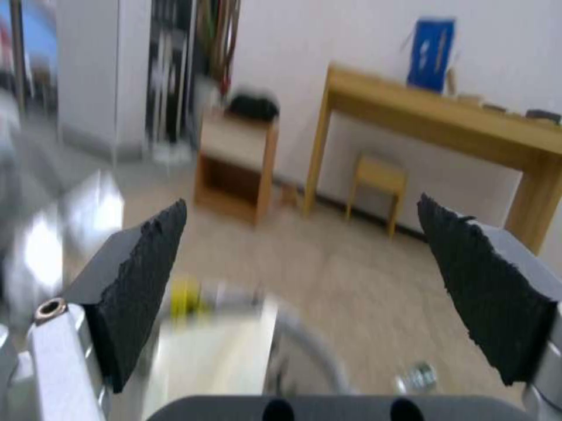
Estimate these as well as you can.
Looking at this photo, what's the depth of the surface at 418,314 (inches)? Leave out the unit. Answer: 53.4
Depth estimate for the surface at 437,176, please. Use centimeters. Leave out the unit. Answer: 210.2
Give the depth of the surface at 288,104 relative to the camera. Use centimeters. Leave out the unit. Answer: 226.7
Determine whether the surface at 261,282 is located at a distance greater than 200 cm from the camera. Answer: No
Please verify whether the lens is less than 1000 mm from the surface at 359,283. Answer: No
